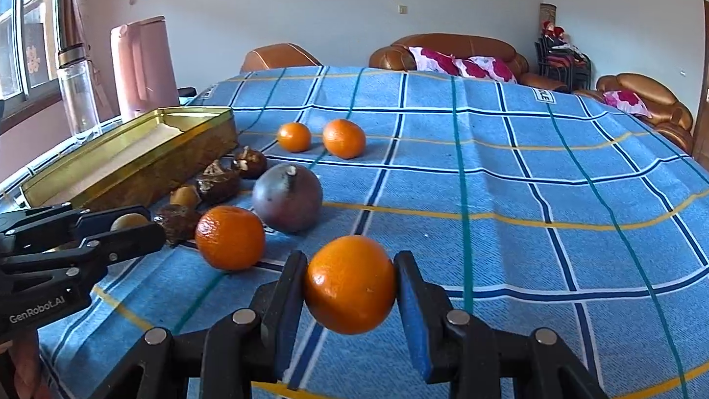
<question>Say the depth of the tangerine seen at (343, 137). Measure in cm.</question>
<answer>31.6</answer>
<question>Which is further into the scene, the purple fruit seen at (288, 194) or the tray?</question>
<answer>tray</answer>
<question>Say the depth of the small orange seen at (351, 278). Measure in cm.</question>
<answer>9.6</answer>
<question>Looking at the tangerine seen at (343, 137), how wide is it, in cm?</question>
<answer>4.9</answer>
